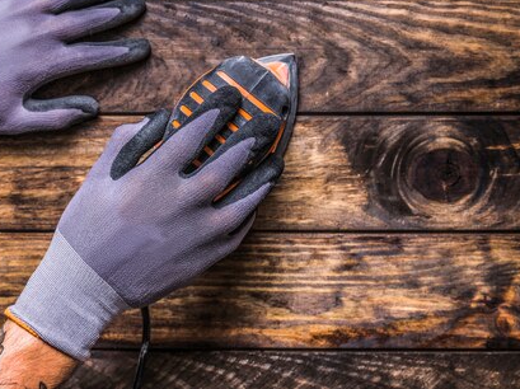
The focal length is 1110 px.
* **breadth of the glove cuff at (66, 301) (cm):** 8
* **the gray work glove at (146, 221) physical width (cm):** 12
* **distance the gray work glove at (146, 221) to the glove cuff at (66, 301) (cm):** 9
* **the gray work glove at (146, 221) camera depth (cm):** 89
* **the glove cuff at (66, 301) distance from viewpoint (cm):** 89
